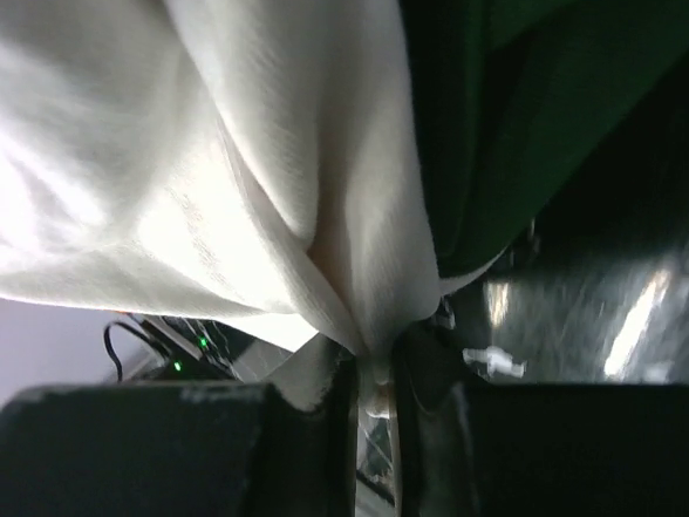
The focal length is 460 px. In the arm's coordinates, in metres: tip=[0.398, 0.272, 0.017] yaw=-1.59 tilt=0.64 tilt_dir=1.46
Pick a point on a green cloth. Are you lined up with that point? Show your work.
Green cloth: at (534, 48)
Going straight down, the gripper lands at: (387, 285)
Offset right in the picture ≈ 0.031 m
Offset up in the picture ≈ 0.090 m
Picture right, in the arm's axes = (cos(yaw), sin(yaw)) = (cos(-1.59), sin(-1.59)) = (-0.019, -1.000)
Picture up, in the arm's axes = (-sin(yaw), cos(yaw)) = (1.000, -0.019)
Move = offset right × picture right + offset up × picture up = 0.031 × (-0.019, -1.000) + 0.090 × (1.000, -0.019) = (0.089, -0.033) m
New position = tip + move = (0.398, 0.272) + (0.089, -0.033) = (0.487, 0.239) m
Length of the move = √(0.089² + (-0.033)²) = 0.095 m
Lined up (within 0.02 m)? 0.095 ≥ 0.02, so no
